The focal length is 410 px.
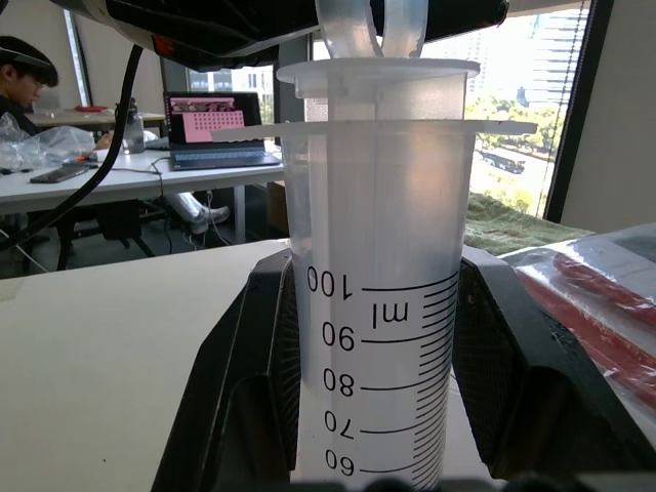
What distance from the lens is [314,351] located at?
8.4cm

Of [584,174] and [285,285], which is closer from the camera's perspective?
[285,285]

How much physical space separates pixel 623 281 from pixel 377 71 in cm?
35.2

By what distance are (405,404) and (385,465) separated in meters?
0.016

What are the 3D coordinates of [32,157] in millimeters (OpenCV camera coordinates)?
(-905, -282, 1253)

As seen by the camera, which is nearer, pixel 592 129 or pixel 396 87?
pixel 396 87

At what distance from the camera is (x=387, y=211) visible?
6.9 cm

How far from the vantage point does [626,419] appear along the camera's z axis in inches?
2.23

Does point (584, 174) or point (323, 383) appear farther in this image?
point (584, 174)

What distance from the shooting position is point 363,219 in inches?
2.77

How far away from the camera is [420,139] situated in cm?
6.7

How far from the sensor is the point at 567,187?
0.895 metres

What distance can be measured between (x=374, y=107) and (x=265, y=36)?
0.145ft

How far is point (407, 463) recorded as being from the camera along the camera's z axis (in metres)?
0.088

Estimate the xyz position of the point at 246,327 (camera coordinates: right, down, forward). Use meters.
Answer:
(-0.013, 0.014, 0.069)

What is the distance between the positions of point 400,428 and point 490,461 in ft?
0.064

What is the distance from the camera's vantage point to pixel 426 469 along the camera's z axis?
0.301 feet

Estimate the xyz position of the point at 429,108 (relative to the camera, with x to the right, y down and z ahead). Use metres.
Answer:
(0.019, -0.024, 0.070)

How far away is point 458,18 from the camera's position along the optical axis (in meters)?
0.106

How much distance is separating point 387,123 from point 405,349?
0.041 metres
